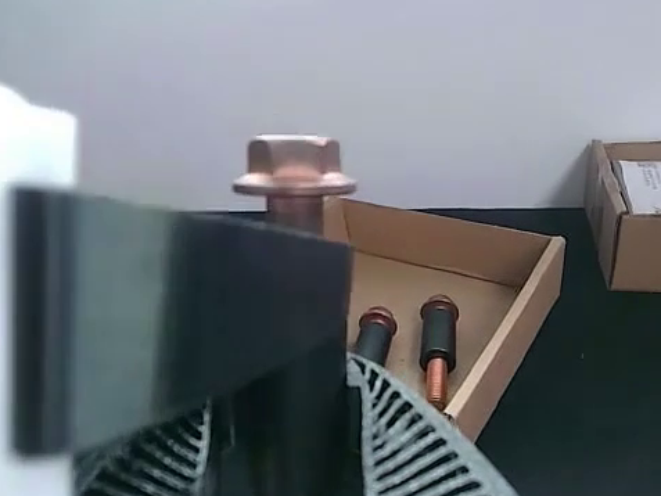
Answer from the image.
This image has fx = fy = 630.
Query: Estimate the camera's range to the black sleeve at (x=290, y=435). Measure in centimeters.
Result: 11.7cm or so.
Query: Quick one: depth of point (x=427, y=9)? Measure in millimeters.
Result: It's about 422mm away.
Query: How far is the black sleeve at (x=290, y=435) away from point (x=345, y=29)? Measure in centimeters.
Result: It comes to 37.1cm.
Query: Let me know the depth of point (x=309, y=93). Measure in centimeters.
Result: Close to 46.4cm.
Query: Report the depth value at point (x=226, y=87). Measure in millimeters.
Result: That's 474mm.
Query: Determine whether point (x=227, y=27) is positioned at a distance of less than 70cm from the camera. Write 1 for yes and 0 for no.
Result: 1
